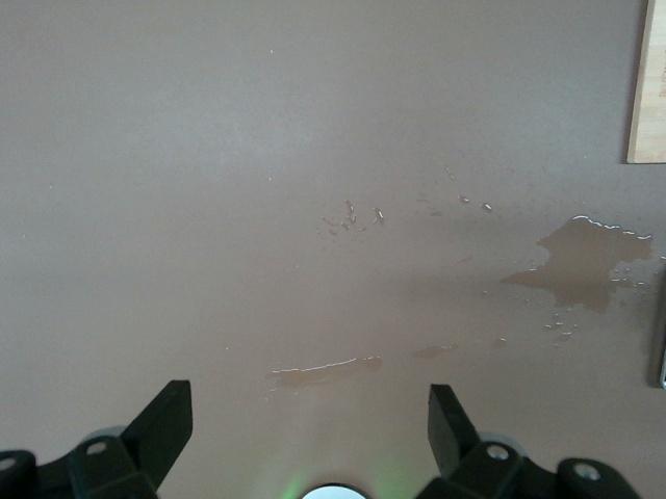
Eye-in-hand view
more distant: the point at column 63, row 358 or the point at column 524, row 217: the point at column 63, row 358
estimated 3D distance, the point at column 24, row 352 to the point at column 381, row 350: 60.9 centimetres
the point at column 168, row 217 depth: 61.9 centimetres
